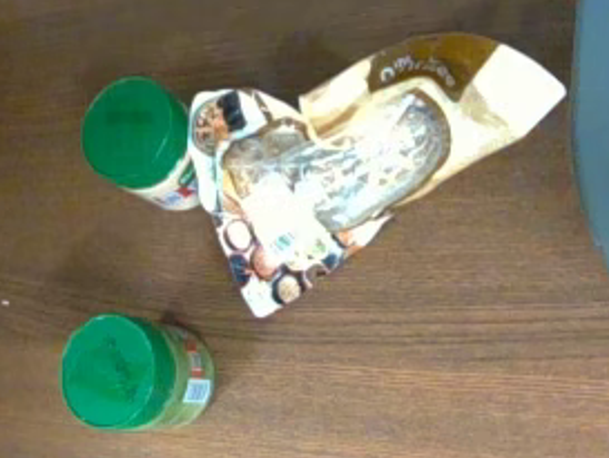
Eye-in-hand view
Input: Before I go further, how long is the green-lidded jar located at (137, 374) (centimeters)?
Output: 9 cm
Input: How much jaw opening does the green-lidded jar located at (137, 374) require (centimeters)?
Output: 6 cm
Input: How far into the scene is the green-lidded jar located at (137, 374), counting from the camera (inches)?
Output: 16 in
